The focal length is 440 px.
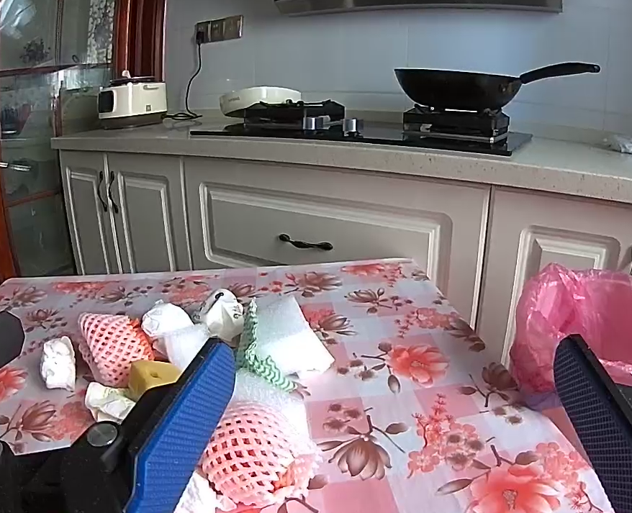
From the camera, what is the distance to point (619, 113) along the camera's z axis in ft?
3.118

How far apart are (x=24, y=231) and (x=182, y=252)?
958 mm

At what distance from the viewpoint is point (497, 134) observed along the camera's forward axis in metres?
0.875

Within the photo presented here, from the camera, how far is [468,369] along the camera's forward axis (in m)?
0.481

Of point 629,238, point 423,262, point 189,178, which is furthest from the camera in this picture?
point 189,178

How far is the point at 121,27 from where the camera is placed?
1.638m

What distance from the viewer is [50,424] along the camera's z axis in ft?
1.287

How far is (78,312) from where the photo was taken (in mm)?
624

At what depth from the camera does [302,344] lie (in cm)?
45.6

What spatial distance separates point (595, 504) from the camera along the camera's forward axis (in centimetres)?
27.3

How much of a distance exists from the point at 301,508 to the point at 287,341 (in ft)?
0.569

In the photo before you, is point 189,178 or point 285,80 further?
point 285,80

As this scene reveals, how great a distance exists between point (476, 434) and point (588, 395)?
339mm

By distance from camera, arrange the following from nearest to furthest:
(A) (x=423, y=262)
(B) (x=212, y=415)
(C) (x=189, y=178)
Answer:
(B) (x=212, y=415)
(A) (x=423, y=262)
(C) (x=189, y=178)

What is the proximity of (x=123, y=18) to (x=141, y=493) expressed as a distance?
206.7 cm

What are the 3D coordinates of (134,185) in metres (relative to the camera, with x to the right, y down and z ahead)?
(-0.537, -0.194, 1.211)

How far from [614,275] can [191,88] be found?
1713 mm

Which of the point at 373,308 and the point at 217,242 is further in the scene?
the point at 217,242

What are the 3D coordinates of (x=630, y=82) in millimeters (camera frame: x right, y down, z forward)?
(831, -469, 906)

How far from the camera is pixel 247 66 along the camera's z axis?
1549 millimetres

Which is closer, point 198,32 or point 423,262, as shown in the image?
point 423,262

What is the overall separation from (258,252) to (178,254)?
305 mm

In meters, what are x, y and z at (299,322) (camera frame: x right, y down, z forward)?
(-0.018, 0.069, 0.463)
